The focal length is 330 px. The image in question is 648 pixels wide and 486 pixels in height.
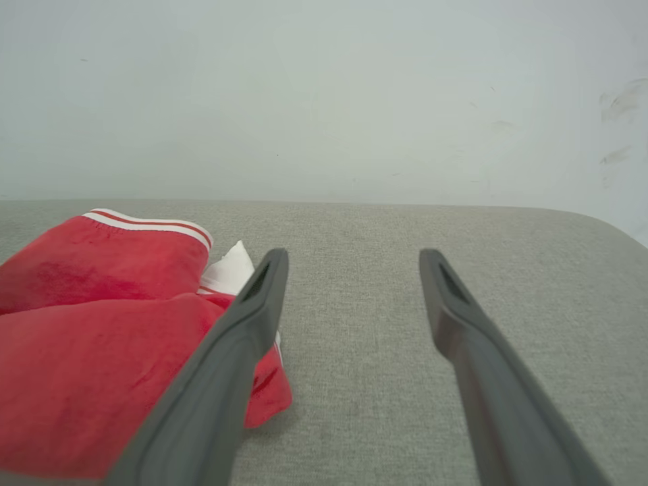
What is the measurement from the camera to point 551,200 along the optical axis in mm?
552

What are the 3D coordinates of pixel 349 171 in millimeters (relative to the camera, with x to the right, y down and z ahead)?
(45, -122, 560)

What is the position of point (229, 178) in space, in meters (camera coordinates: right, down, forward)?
(-0.163, -0.113, 0.588)

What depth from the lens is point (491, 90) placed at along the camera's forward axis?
0.472 metres

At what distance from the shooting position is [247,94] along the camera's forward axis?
0.513 meters

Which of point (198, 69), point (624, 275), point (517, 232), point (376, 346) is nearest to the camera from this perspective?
point (376, 346)

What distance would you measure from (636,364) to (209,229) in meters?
0.374

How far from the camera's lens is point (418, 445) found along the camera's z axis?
0.546 ft

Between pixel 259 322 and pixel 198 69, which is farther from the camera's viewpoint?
pixel 198 69

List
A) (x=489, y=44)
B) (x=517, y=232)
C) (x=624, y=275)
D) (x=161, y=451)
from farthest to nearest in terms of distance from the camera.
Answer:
(x=489, y=44), (x=517, y=232), (x=624, y=275), (x=161, y=451)

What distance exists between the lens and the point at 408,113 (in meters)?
0.503

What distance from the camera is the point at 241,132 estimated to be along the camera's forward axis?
1.785 feet

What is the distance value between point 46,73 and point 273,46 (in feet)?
1.195

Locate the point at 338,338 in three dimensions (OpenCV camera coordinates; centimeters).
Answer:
(1.0, 6.4, 22.2)

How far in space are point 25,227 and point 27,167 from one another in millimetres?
344

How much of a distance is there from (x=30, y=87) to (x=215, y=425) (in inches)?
28.11

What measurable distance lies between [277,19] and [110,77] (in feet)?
0.912

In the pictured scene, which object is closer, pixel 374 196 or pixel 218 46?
pixel 218 46

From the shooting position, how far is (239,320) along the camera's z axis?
83 mm

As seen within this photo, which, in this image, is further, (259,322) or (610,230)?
(610,230)

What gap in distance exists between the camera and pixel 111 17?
0.475 metres

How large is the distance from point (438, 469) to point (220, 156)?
53.8 centimetres

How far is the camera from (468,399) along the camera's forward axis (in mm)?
69
